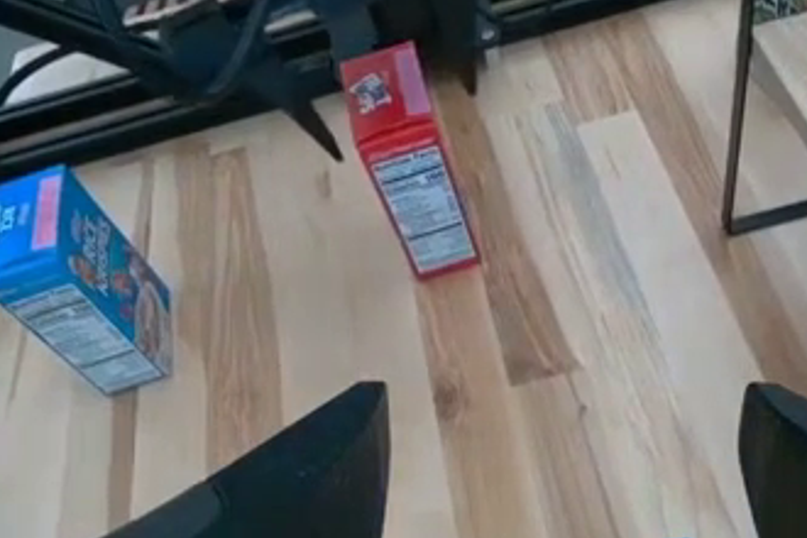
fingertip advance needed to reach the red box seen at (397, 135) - 31.2 centimetres
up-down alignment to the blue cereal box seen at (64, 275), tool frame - down: 8.0 centimetres
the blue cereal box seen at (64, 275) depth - 39.8 centimetres
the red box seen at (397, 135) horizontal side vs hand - left
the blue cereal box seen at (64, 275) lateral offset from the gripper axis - left: 22.9 centimetres
